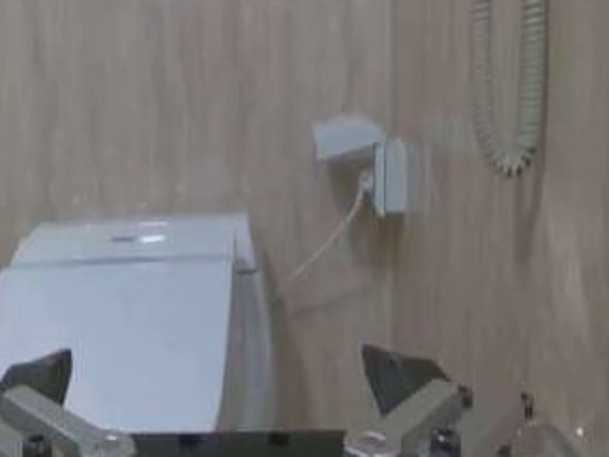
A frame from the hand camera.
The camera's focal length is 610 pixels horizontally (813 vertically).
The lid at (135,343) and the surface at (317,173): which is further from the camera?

The surface at (317,173) sits farther back.

